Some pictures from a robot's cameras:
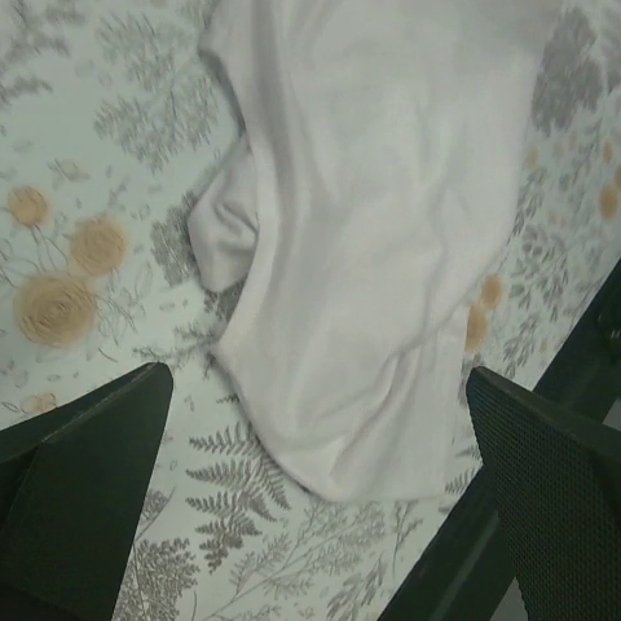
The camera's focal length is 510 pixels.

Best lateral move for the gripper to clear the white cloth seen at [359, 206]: left.
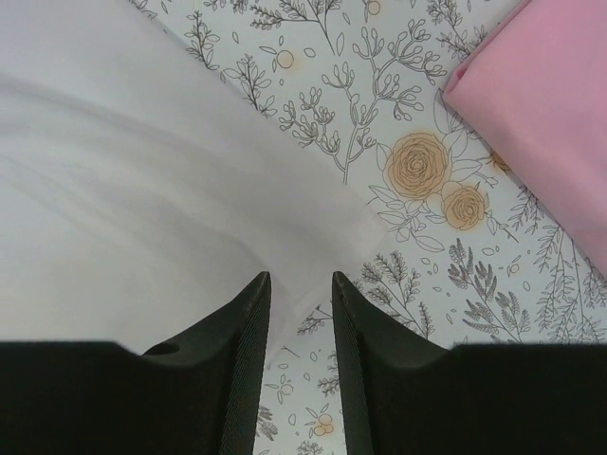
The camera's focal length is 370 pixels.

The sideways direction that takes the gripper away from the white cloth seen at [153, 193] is right.
